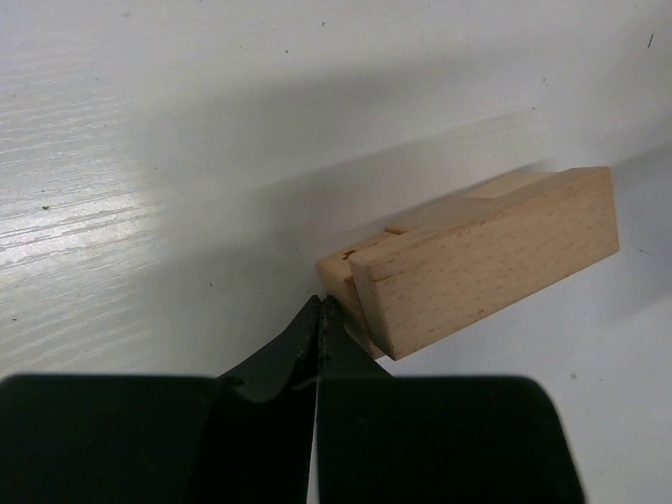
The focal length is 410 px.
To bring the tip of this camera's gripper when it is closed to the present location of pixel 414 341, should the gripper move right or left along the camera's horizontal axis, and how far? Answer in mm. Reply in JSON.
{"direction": "right", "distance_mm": 28}

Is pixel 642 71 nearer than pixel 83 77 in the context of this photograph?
No

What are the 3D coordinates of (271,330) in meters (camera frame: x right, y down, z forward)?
(-0.023, 0.026, 0.146)

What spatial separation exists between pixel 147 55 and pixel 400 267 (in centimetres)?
9.7

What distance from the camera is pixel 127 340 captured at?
131 mm

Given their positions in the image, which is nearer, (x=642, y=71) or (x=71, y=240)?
(x=71, y=240)

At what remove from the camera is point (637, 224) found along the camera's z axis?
0.658ft

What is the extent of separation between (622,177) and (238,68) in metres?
0.179

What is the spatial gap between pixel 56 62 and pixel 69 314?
2.86 inches

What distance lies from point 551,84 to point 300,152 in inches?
4.45

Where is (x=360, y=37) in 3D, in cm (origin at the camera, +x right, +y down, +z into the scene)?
(0.9, -7.5, 14.2)

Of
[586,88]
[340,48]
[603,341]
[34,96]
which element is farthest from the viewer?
[603,341]

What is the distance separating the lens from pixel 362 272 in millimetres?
112

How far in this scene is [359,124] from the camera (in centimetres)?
14.6

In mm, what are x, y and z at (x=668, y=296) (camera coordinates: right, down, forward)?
(176, 22, 216)

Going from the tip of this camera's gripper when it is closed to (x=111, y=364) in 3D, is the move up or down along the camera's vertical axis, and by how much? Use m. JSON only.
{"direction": "down", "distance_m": 0.018}

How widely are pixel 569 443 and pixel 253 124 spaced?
213 mm

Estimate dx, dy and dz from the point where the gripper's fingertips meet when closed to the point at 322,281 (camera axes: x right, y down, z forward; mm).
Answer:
(1, -7, -1)

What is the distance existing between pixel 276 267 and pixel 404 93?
78mm

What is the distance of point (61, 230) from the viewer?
4.73 inches

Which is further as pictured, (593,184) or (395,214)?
(395,214)

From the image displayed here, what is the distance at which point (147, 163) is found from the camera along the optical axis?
0.411 feet

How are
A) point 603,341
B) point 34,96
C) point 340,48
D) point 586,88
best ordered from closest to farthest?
point 34,96
point 340,48
point 586,88
point 603,341

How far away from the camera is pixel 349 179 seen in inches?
5.81

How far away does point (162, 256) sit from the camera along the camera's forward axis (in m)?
0.131

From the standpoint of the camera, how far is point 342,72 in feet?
0.463

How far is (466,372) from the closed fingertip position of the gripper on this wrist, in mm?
77
